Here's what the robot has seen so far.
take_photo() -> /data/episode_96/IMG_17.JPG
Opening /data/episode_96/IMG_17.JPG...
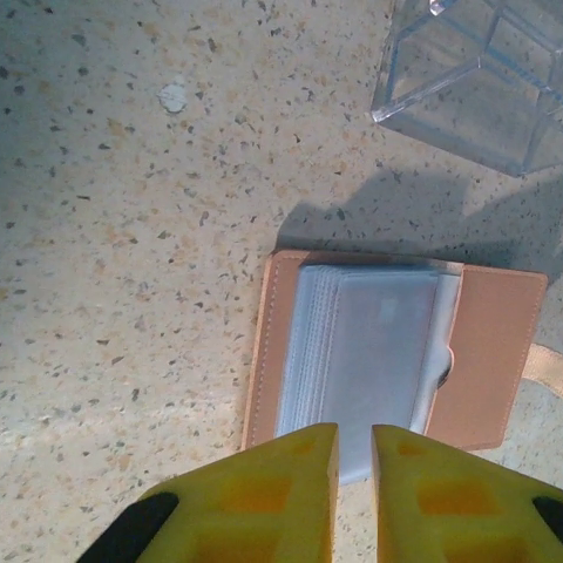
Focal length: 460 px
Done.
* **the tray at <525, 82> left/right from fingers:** 3in right.
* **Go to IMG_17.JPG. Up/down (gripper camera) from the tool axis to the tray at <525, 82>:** Up.
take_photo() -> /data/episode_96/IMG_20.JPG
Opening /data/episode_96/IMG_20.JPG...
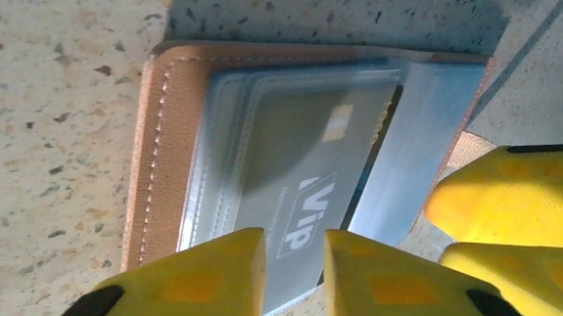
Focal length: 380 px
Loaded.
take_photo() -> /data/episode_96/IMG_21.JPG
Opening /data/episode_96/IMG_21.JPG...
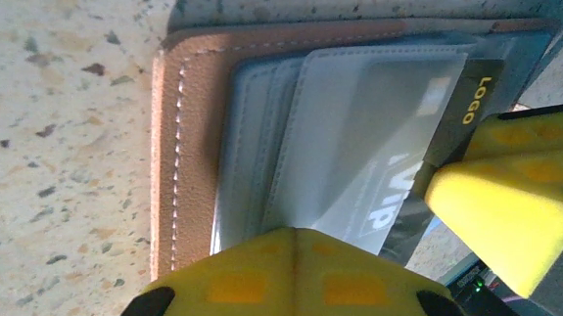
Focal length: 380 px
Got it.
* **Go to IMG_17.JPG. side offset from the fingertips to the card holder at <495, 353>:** 3in right.
